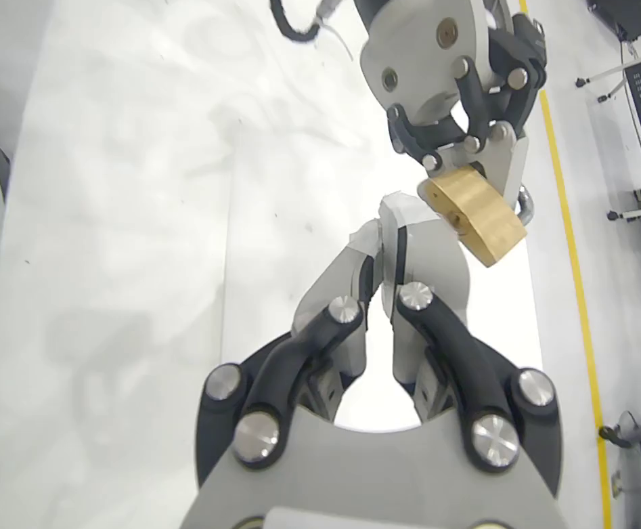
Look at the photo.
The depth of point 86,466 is 25.6cm.
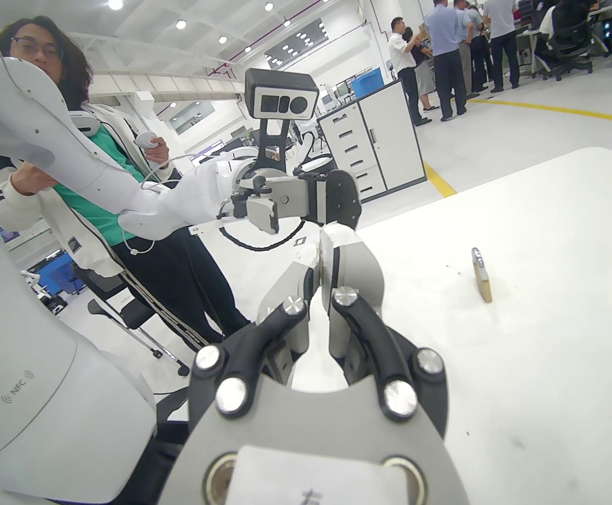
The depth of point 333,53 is 522.9cm.
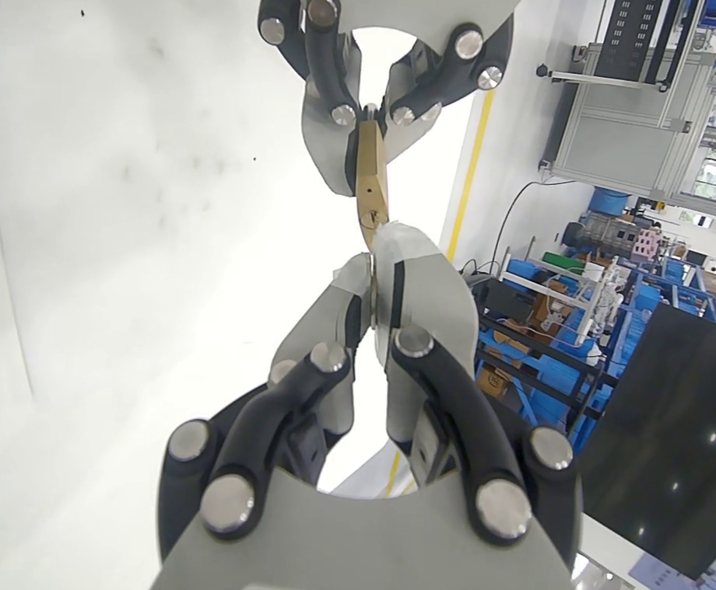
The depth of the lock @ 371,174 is 13.5cm.
